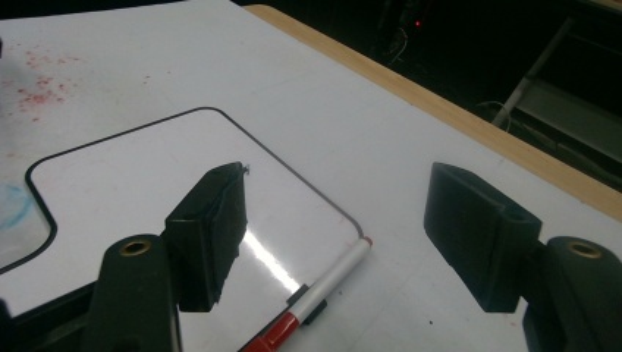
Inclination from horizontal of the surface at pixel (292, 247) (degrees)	0
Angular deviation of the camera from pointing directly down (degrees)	46
